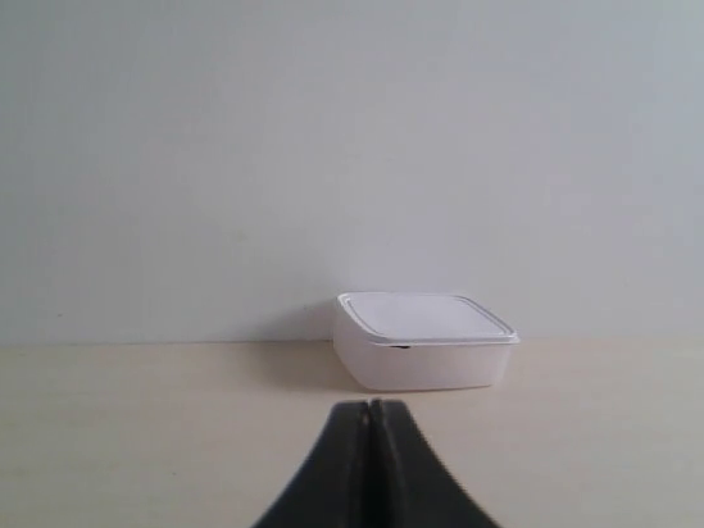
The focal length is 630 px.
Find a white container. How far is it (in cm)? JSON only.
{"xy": [398, 340], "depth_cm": 62.0}
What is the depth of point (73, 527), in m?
0.41
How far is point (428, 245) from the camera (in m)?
0.74
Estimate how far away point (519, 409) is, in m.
0.65
